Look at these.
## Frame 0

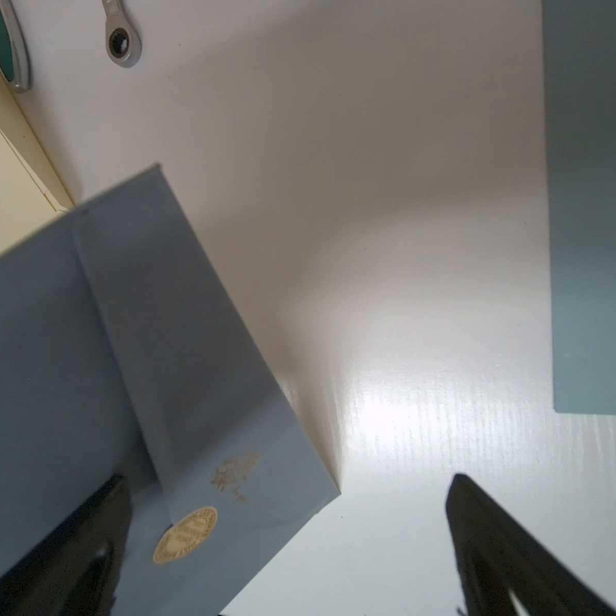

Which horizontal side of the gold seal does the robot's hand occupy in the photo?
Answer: Right.
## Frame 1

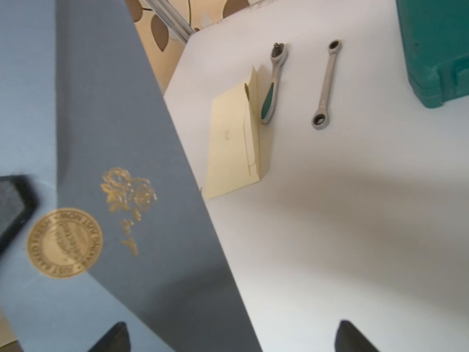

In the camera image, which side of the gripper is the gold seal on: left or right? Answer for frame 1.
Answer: Left.
